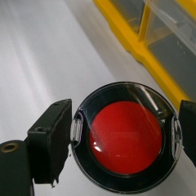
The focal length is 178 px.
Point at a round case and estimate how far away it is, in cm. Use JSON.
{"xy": [124, 136], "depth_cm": 8.3}
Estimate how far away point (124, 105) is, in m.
0.088
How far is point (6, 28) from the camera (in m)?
0.279
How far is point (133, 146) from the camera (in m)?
0.082
